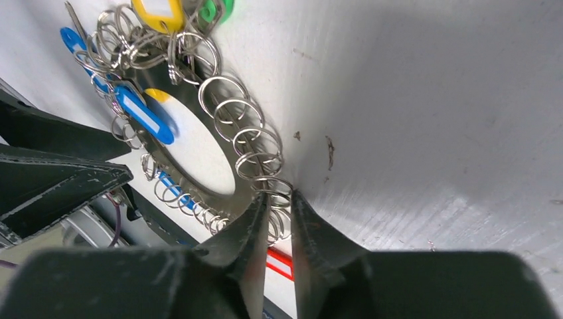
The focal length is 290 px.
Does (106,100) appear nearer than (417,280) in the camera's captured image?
No

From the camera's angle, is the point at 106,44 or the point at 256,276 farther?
the point at 106,44

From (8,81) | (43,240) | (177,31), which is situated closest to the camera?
(177,31)

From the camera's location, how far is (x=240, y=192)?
7.11 inches

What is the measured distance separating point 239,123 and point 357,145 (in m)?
0.061

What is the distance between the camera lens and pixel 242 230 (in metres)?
0.091

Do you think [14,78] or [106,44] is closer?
[106,44]

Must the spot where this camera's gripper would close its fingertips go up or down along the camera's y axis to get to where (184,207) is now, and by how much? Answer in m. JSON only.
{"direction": "down", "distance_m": 0.026}

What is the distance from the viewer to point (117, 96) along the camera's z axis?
178 mm

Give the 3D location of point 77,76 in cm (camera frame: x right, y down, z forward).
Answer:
(-18.0, -7.5, 25.0)

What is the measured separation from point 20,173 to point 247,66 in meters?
0.174

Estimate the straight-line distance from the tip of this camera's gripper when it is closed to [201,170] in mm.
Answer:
78

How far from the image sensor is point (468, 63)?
0.069 metres

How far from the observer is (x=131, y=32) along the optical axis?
148mm

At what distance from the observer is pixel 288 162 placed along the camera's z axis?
0.136 metres

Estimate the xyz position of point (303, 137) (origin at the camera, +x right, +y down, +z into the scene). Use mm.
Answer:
(9, -10, 120)

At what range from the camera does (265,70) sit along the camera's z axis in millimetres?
110

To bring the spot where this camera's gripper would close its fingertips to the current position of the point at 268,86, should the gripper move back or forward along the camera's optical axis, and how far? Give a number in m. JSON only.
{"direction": "back", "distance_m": 0.035}

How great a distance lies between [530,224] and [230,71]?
11.8 cm

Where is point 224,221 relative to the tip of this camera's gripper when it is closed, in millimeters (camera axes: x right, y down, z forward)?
(-44, 29, 77)

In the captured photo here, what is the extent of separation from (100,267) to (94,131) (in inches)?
10.27

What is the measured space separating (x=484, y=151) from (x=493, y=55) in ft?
0.088

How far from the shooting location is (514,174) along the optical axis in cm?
7.8

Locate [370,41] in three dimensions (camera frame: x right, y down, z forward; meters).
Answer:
(0.025, -0.034, 0.081)

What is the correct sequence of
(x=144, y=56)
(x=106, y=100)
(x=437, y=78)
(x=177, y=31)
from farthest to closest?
(x=106, y=100) → (x=144, y=56) → (x=177, y=31) → (x=437, y=78)

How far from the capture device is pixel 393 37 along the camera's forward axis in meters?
0.076

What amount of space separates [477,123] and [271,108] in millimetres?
73
